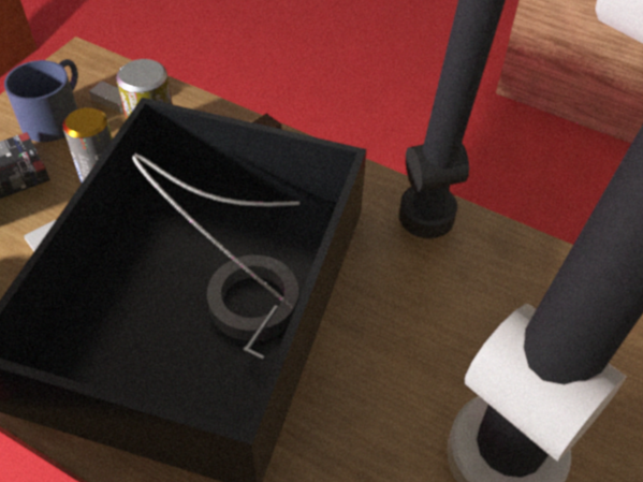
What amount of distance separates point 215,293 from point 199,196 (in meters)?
0.181

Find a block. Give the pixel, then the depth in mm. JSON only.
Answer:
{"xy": [107, 96], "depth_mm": 1137}

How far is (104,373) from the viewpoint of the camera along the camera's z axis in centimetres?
86.4

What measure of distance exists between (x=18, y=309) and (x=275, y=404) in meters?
0.291

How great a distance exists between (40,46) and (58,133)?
142.7 cm

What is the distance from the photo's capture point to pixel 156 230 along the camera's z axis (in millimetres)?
996

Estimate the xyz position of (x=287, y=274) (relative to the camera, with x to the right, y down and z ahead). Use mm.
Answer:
(-42, 40, 925)

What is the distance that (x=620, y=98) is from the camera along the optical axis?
205.3cm

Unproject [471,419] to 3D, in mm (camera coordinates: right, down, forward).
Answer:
(158, 188, 801)

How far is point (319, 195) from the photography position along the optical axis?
1009 mm

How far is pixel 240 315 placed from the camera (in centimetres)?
91.6

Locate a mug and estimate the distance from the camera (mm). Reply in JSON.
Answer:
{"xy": [46, 108], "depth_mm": 1054}

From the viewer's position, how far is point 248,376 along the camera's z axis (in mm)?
864

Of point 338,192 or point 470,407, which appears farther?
point 338,192

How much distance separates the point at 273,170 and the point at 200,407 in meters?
0.326

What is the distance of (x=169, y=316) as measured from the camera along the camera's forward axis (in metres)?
0.913

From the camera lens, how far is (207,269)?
957 millimetres

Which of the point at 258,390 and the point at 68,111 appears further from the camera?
the point at 68,111

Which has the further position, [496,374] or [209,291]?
[209,291]
